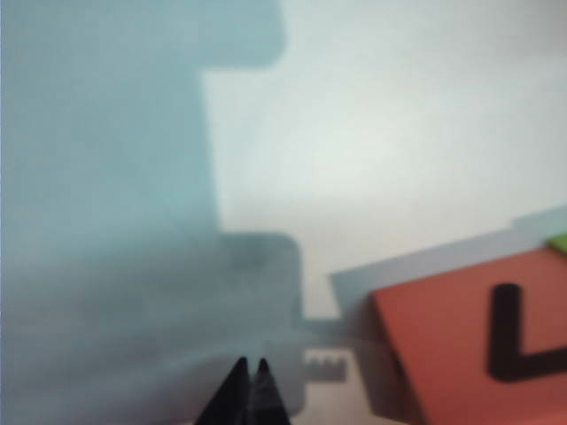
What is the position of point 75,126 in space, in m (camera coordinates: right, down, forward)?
(-0.053, -0.022, 0.100)

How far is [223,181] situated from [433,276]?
0.064 metres

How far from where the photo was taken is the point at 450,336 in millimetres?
87

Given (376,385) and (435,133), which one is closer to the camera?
(435,133)

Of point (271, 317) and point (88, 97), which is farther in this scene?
point (271, 317)

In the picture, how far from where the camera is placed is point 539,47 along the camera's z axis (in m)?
0.097

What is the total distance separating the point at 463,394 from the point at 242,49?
86 millimetres

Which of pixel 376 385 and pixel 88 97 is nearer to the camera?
pixel 88 97

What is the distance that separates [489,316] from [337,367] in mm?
52

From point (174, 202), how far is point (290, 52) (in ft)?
0.158

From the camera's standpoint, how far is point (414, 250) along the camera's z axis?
11.3 cm

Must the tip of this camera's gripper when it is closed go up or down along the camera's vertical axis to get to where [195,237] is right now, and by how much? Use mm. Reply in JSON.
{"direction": "up", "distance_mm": 31}

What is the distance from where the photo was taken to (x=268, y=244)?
0.365 ft

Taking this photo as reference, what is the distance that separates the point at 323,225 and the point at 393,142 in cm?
2.8

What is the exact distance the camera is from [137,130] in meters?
0.100

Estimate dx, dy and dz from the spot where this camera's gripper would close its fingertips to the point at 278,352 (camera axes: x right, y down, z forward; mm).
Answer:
(5, 5, 28)

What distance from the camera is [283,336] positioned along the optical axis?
0.397 feet

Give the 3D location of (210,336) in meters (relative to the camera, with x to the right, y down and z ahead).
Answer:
(-0.024, 0.037, 0.121)

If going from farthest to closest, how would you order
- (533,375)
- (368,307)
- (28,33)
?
(368,307)
(28,33)
(533,375)

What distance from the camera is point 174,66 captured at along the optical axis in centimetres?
9.6

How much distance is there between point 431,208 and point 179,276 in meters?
0.072

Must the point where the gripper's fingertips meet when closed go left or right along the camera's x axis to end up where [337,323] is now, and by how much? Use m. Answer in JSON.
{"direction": "right", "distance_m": 0.023}

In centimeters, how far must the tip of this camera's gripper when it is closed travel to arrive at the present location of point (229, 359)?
3.1

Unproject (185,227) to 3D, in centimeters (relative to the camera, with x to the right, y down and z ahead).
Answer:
(-2.9, 0.4, 10.9)

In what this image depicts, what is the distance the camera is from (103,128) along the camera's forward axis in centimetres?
10.0

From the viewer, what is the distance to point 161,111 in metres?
0.099

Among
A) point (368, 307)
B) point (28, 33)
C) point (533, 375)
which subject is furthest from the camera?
point (368, 307)
